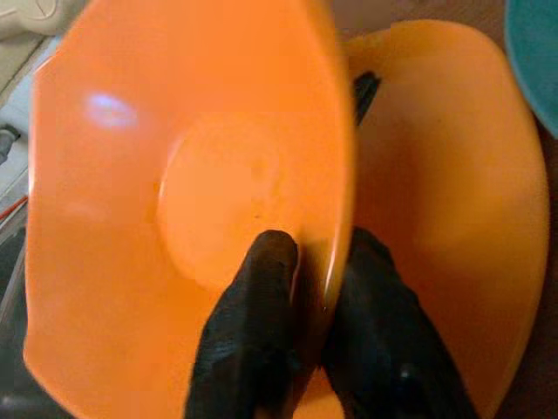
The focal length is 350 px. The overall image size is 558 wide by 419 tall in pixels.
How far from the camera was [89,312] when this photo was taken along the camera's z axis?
17.8 cm

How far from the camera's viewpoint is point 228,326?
63mm

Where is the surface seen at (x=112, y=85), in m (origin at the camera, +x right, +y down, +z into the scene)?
(-0.088, -0.064, 0.183)

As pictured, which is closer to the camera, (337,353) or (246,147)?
(337,353)

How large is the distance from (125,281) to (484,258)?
0.537 feet

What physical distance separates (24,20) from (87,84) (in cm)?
38.8

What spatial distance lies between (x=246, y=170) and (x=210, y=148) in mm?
29

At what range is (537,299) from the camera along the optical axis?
0.293 feet

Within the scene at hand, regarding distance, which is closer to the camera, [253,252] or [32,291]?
[253,252]

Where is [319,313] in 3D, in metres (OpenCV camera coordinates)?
(0.008, 0.022, 0.071)

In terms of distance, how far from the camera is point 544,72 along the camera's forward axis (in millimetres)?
101

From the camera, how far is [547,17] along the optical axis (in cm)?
11.1

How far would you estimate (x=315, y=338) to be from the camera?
7.1 centimetres

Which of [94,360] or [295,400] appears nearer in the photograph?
[295,400]

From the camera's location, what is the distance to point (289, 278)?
7.2 centimetres

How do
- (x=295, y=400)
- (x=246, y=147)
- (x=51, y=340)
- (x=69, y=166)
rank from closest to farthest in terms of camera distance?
(x=295, y=400) → (x=246, y=147) → (x=51, y=340) → (x=69, y=166)

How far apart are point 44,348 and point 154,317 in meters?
0.056

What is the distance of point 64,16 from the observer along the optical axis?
448 millimetres

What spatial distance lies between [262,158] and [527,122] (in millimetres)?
89

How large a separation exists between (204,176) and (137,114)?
0.058 meters

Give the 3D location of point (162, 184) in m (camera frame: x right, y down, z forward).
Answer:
(-0.063, -0.012, 0.190)

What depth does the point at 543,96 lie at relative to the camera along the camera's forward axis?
3.80 inches

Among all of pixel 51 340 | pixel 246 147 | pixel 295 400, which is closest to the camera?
pixel 295 400
